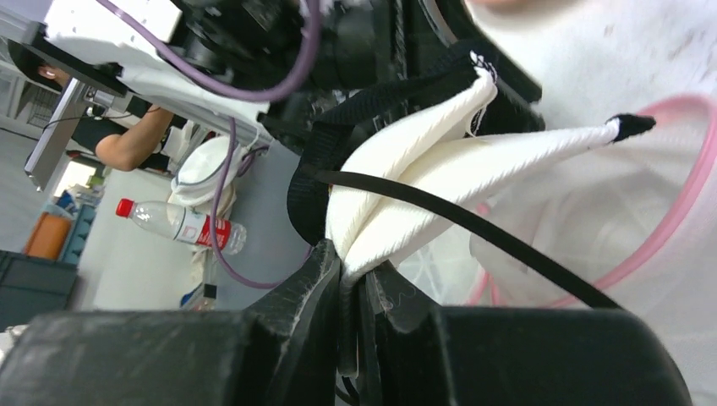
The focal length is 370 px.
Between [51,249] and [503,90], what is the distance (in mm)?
2676

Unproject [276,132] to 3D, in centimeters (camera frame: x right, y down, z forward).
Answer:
(-9.5, -8.3, 43.5)

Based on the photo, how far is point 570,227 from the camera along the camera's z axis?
11.18 inches

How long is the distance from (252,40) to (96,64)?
0.29 m

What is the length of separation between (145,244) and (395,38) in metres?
2.63

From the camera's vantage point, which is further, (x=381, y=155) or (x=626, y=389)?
(x=381, y=155)

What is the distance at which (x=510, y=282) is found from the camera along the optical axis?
0.958 ft

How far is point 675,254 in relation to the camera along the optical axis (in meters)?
0.23

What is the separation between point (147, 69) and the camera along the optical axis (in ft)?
1.33

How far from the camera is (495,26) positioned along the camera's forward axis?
0.41 m

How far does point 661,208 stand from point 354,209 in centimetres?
24.2

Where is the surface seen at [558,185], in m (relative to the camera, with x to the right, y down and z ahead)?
(0.167, -0.014, 0.300)

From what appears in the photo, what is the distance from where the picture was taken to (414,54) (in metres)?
0.22

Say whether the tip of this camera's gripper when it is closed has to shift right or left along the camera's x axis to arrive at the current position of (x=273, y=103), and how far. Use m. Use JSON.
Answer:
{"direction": "left", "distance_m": 0.092}

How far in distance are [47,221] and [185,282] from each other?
86.1 centimetres

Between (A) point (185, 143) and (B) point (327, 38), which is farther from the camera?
(A) point (185, 143)

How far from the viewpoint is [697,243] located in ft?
0.74

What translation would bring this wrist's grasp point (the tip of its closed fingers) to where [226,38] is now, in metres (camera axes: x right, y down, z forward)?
(-0.083, -0.127, 0.092)

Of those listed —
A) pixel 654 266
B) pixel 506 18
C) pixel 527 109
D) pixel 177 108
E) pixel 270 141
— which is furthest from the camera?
pixel 270 141

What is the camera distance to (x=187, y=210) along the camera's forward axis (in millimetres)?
699

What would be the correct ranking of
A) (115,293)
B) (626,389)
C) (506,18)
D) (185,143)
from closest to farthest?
(626,389) < (506,18) < (185,143) < (115,293)

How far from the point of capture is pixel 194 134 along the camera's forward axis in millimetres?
1318

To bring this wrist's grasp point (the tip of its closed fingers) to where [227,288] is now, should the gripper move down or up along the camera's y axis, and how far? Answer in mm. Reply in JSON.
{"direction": "down", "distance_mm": 155}

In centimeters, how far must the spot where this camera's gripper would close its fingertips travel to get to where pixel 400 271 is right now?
26.2

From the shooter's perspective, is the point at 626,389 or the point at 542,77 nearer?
the point at 626,389

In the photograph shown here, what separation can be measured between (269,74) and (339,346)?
229 mm

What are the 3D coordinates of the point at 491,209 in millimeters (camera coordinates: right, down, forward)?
(122, 6, 328)
